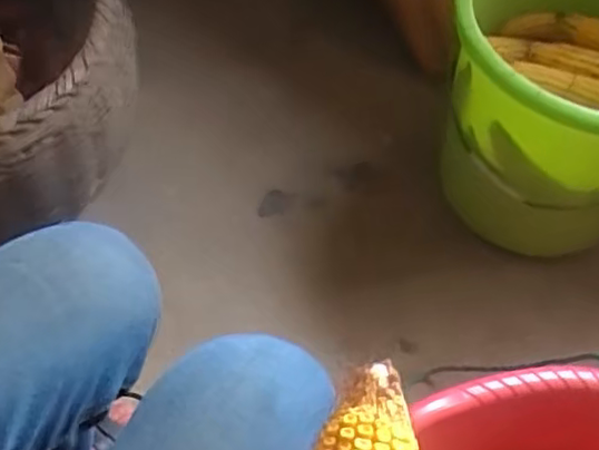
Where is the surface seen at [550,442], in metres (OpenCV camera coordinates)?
(0.215, 0.185, 0.608)

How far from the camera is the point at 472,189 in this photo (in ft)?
2.949

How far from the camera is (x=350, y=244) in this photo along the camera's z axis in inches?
38.88

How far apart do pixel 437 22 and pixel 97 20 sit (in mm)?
640

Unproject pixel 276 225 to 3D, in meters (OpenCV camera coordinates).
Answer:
(-0.033, 0.000, 1.007)

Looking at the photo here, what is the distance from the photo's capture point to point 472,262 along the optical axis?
937 mm

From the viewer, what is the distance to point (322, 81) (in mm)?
1386

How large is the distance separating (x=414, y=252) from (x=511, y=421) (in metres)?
0.401

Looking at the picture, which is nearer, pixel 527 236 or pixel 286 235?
pixel 527 236

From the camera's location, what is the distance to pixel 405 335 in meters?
0.913

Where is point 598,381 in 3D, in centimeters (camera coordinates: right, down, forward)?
(24.2, 12.5, 57.1)

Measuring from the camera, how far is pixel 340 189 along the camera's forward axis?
3.363ft

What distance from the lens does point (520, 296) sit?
90.4 cm

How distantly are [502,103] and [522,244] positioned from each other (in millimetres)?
204

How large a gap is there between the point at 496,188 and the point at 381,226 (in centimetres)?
18.4

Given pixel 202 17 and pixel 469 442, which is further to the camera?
pixel 202 17

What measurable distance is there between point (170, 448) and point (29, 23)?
80.9cm

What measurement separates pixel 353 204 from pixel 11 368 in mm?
677

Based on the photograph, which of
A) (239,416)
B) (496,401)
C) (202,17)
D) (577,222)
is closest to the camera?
(239,416)

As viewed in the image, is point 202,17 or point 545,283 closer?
point 545,283

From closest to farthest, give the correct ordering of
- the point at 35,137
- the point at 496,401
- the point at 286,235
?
the point at 496,401, the point at 35,137, the point at 286,235

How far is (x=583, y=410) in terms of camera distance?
1.879 ft

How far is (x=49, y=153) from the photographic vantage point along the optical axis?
733 millimetres
